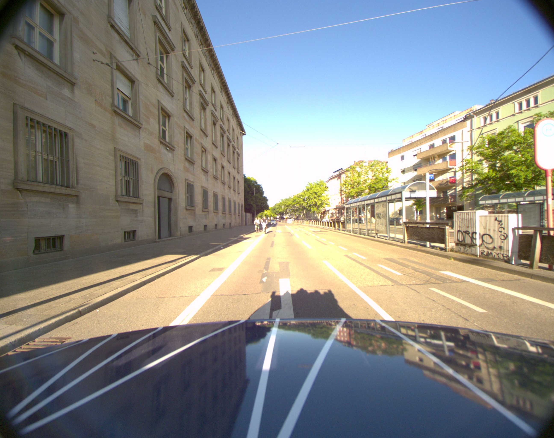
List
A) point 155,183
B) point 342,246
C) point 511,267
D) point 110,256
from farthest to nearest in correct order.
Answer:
point 155,183, point 342,246, point 110,256, point 511,267

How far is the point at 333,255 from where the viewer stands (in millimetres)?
8376

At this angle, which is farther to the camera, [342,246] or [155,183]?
[155,183]

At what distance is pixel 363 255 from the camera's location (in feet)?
26.5

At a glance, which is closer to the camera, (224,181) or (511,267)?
(511,267)

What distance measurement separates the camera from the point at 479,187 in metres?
27.5

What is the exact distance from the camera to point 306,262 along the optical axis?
24.1ft

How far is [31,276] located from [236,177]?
29638 mm

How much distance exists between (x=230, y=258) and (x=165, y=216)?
750 centimetres

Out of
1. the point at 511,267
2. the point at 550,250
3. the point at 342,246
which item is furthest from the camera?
the point at 342,246

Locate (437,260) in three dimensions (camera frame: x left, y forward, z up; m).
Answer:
(-5.61, 6.84, -1.39)

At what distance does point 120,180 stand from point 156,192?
2.70 meters

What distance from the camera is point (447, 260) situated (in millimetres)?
6515

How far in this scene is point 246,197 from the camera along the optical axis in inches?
2011

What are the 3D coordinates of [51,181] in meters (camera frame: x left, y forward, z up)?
(7.38, 6.33, 1.29)

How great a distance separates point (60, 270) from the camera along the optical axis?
19.7 ft

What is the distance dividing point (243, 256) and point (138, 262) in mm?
3955

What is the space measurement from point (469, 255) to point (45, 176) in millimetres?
13823

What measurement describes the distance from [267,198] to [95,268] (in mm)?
56258

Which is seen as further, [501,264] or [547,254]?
[501,264]

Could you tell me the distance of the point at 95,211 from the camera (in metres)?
7.91

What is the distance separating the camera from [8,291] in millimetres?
4389

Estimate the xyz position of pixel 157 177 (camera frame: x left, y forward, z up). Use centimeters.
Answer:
(735, 1189, 269)
